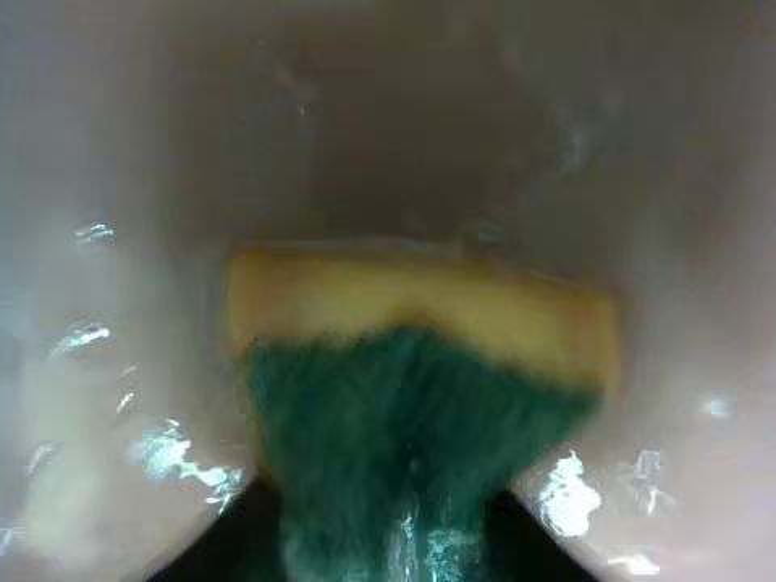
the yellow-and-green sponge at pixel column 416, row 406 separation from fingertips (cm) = 2.5
